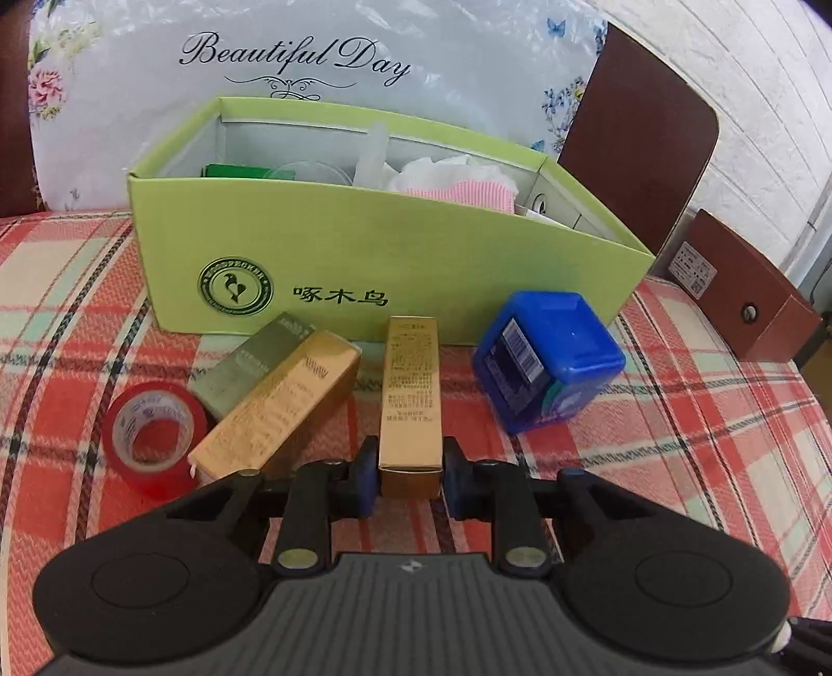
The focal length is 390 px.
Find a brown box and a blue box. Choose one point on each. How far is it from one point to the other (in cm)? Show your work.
Brown box: at (411, 404), depth ≈ 13.9 cm
Blue box: at (547, 355), depth ≈ 16.2 cm
Difference in the image plane ≈ 6.2 cm
Depth difference = 16.2 − 13.9 = 2.3 cm
Straight-line distance = √(difference in the image plane² + depth difference²) = √(6.2² + 2.3²) = 6.6 cm
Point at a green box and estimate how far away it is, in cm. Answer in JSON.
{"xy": [232, 252], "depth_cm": 14.6}
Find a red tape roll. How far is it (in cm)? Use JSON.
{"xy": [143, 404], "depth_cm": 13.1}
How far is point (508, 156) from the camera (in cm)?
28.6
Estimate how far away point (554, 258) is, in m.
0.18
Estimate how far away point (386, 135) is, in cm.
24.7
